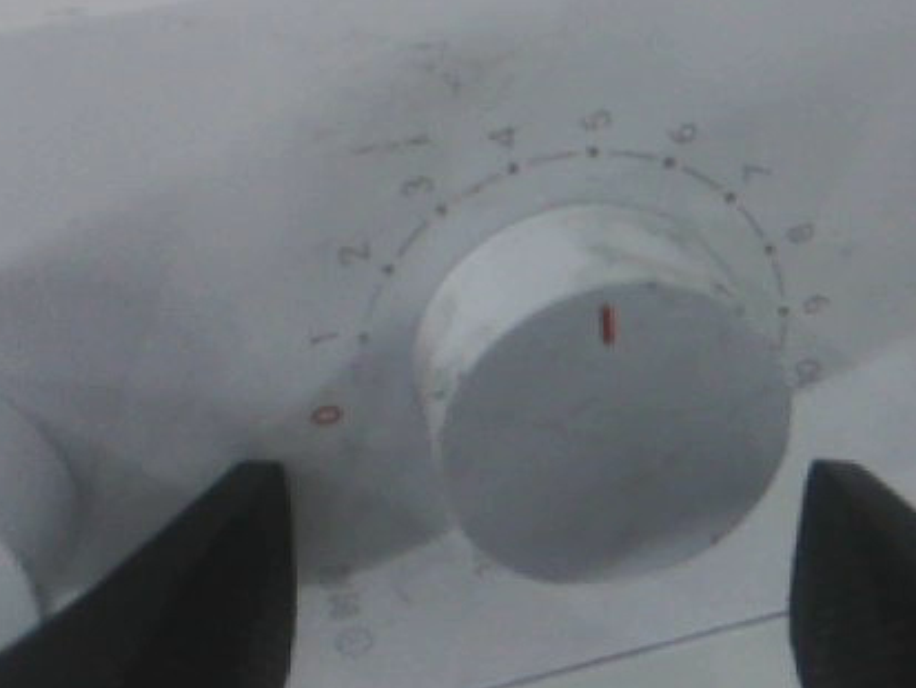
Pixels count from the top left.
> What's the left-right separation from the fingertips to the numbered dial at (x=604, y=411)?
My estimate is 0.7 centimetres to the right.
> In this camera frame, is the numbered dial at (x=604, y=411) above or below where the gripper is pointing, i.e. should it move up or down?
I'd say up.
